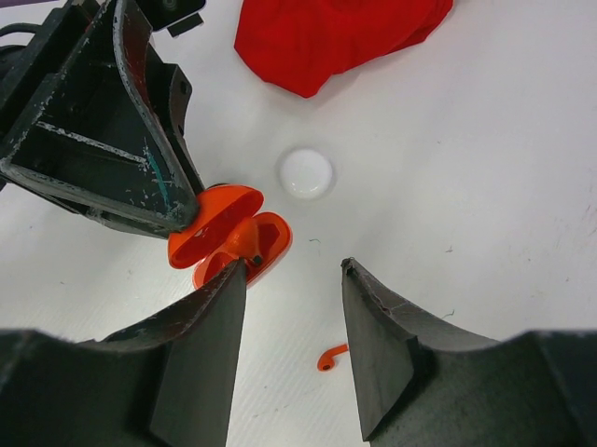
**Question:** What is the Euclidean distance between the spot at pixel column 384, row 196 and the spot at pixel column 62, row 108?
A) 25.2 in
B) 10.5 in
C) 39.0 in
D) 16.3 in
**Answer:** B

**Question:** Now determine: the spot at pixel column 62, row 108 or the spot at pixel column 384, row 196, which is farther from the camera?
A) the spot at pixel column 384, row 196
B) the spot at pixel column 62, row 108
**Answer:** A

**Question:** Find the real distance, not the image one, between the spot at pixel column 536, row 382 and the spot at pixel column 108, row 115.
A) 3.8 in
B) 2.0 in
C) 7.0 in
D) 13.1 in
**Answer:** C

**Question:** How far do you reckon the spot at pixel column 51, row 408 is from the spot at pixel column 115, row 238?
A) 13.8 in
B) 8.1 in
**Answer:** A

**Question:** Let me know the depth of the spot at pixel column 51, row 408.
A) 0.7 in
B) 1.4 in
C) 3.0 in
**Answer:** B

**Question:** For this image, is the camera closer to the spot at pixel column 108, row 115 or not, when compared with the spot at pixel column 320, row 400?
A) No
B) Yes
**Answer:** B

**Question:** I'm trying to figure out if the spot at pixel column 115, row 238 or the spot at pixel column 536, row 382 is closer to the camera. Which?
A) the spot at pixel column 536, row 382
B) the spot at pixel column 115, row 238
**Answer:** A

